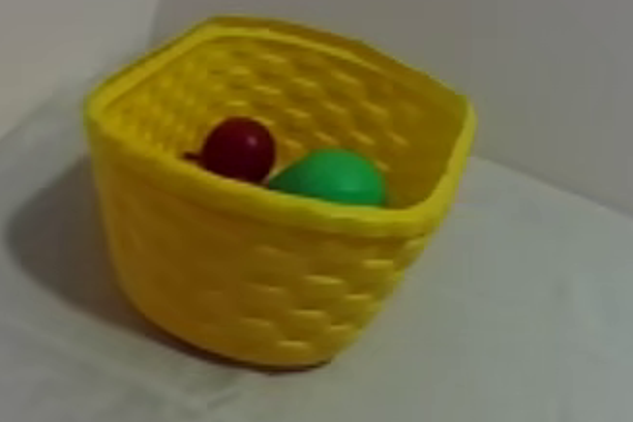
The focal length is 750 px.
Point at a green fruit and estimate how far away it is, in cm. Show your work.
Pixel: (331, 179)
Edge pixels: (280, 170), (384, 181)
Apparent size = sqrt((384 - 280)^2 + (181 - 170)^2) = 105 px
Physical size ≈ 6.2 cm
Depth = focal length * physical size / apparent size = 750 * 6.2 / 105 = 44.3 cm
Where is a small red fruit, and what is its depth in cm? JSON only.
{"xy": [241, 150], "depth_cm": 42.6}
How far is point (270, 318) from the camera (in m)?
0.34
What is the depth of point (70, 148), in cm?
49.3
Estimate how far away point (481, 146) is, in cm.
64.3
